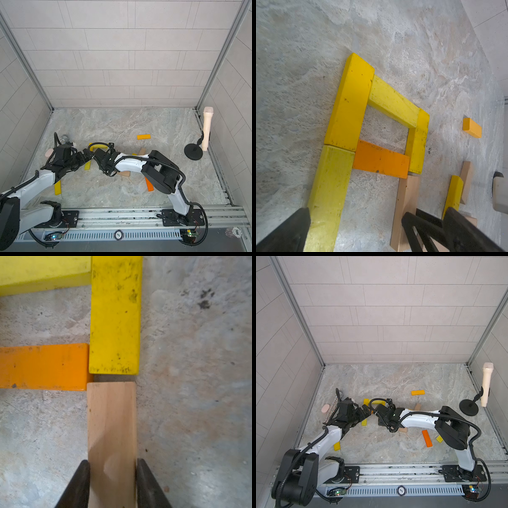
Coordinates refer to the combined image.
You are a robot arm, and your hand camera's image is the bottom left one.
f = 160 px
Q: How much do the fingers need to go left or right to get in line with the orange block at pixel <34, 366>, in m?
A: Left: 0.053 m
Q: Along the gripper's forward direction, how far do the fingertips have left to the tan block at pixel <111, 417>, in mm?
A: 10 mm
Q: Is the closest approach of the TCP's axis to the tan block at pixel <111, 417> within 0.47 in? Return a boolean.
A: False
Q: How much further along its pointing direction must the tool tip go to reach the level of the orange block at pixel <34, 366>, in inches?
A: 1.4 in
